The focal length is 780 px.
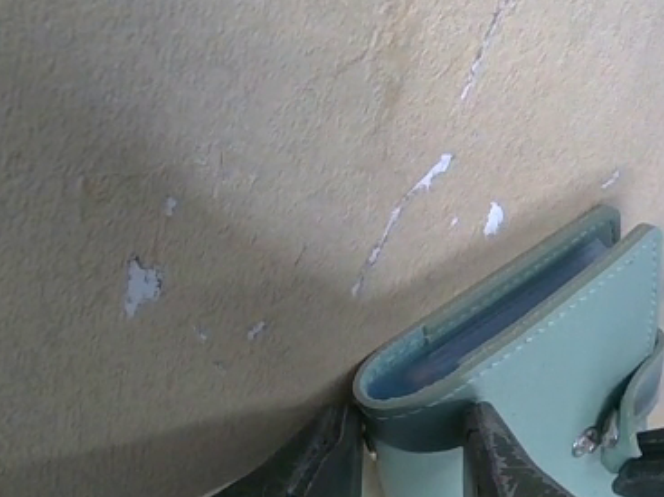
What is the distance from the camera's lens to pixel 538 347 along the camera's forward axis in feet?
0.487

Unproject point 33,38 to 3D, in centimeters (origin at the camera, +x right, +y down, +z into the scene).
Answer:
(-3.3, -2.3, 9.4)

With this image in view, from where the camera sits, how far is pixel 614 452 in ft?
0.578

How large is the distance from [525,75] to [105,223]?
7.8 cm

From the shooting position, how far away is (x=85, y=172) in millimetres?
104

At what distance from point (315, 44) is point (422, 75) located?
0.021 m

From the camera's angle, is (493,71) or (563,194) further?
(563,194)

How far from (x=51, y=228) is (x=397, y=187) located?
2.19 inches

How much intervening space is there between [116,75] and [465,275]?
0.265 feet

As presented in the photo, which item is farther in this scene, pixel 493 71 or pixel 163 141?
pixel 493 71

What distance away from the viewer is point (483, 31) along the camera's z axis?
0.130 meters

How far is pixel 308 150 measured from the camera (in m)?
0.121

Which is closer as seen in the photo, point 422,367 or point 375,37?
point 375,37

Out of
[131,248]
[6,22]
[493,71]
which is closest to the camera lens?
[6,22]

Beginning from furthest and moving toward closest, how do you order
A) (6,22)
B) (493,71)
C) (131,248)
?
(493,71)
(131,248)
(6,22)

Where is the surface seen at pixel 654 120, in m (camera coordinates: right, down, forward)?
(0.074, -0.030, 0.170)

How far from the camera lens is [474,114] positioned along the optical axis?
13.7 cm

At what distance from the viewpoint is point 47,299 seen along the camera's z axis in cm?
10.8

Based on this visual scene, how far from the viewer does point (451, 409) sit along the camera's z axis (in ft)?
0.458

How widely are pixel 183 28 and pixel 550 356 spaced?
0.094m

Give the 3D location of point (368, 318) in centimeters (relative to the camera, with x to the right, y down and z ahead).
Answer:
(0.7, 1.3, 14.4)

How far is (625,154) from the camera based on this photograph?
16.9 cm
